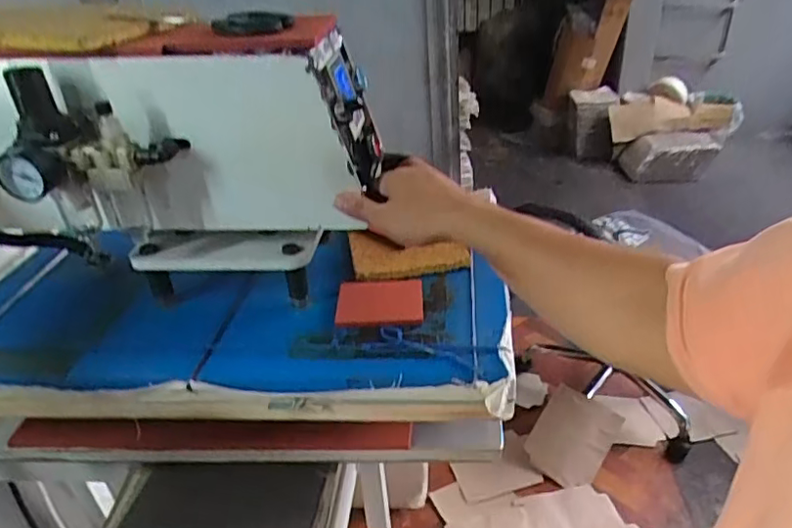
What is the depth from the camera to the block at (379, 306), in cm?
66.9
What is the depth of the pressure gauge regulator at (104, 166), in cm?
48.7
